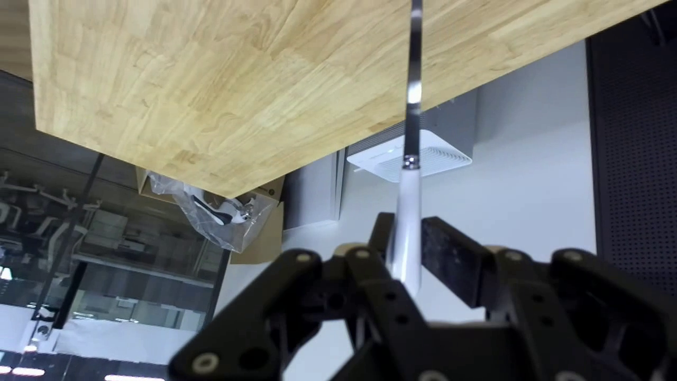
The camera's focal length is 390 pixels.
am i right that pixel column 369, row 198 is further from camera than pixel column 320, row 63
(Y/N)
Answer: Y
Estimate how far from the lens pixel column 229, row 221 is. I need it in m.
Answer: The camera is 2.24 metres from pixel column 229, row 221.
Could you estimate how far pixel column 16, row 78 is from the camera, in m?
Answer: 2.19 metres, roughly.
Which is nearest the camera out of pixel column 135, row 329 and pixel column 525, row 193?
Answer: Should be pixel column 525, row 193.
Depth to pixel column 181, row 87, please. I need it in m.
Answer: The depth is 0.66 metres.
